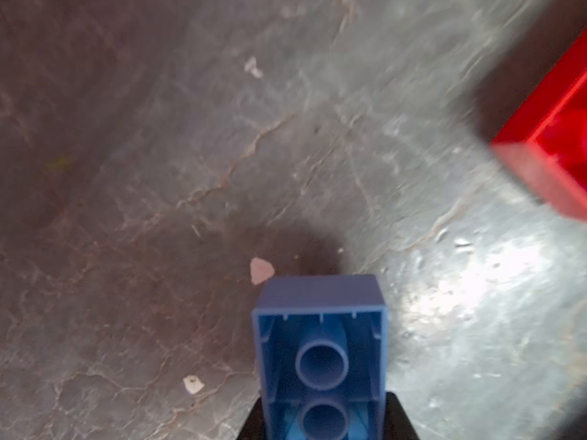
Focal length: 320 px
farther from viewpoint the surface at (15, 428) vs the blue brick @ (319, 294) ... The surface at (15, 428)
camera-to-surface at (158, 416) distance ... 12 cm
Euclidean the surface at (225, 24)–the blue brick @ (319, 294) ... 8 cm
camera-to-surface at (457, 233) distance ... 10 cm
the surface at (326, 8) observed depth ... 9 cm
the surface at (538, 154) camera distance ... 7 cm
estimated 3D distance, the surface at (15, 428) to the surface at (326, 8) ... 18 cm
